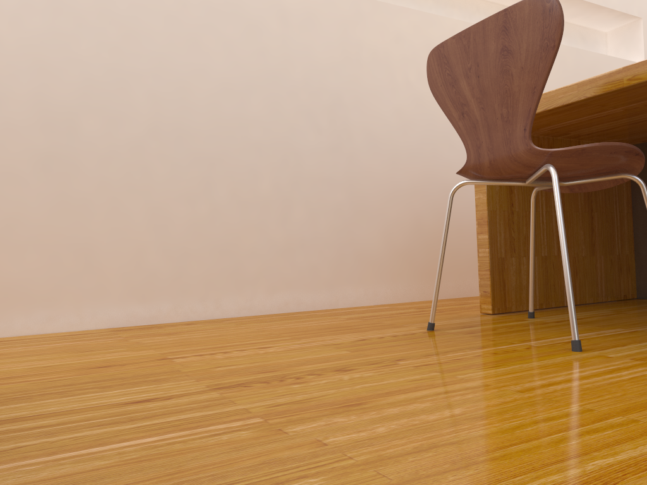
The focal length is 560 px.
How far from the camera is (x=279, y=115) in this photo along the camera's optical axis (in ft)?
6.56

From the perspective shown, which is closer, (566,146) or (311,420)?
(311,420)

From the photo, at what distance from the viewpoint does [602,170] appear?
49.6 inches

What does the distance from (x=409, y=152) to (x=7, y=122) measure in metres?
1.43

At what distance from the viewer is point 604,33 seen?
3315 millimetres

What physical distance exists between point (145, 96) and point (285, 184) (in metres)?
0.55

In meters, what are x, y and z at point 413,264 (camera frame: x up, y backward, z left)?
(-0.09, -2.27, -0.36)

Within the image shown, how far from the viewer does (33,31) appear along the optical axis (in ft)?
5.32

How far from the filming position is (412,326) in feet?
4.81

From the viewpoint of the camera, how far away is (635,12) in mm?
3101

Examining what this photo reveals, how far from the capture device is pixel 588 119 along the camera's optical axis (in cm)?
160

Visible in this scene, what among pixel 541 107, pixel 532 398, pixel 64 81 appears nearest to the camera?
pixel 532 398

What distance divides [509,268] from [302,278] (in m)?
0.71

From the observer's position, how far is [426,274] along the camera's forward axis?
2.30m

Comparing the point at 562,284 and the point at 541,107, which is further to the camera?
the point at 562,284

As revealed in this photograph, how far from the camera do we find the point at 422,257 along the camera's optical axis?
2.29 metres

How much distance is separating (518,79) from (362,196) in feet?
3.45

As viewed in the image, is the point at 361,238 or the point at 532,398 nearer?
the point at 532,398

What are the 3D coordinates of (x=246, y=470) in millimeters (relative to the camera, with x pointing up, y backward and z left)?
(-203, -499, 68)

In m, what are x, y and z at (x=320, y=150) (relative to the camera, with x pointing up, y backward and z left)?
(0.34, -2.08, 0.01)

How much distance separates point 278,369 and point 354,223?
1226mm

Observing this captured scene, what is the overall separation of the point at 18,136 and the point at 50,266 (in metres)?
0.38

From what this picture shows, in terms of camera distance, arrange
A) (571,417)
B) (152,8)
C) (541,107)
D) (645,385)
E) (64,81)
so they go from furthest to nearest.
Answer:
(152,8) > (64,81) > (541,107) > (645,385) > (571,417)
